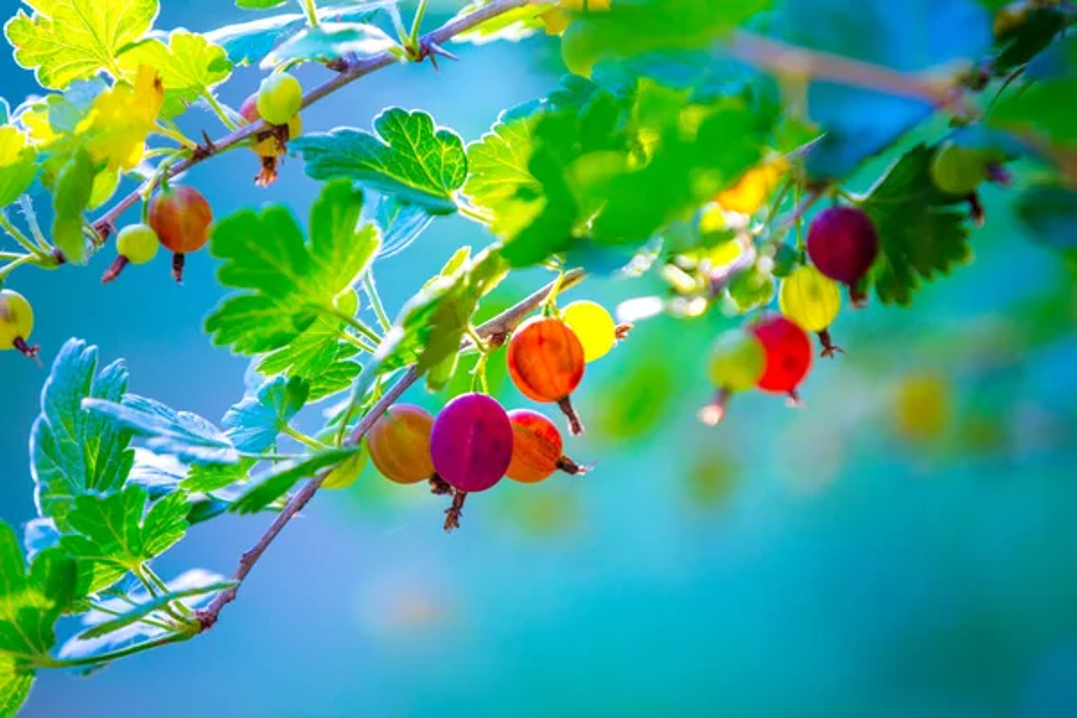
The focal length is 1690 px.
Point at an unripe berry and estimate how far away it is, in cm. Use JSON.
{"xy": [548, 363], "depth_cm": 26.5}
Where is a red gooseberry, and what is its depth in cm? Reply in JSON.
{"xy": [471, 447], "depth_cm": 26.1}
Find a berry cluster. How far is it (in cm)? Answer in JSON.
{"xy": [492, 428], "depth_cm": 26.3}
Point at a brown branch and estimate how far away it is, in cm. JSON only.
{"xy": [359, 431], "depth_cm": 27.0}
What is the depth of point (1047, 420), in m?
0.272
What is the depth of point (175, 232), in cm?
29.8
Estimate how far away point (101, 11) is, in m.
0.292
